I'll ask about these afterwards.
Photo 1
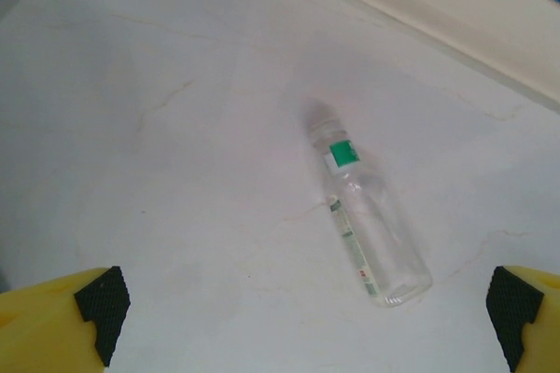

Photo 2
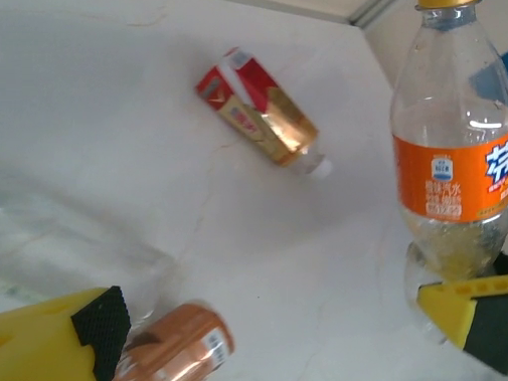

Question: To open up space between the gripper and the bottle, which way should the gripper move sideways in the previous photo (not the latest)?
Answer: left

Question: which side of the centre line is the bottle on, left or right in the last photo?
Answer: right

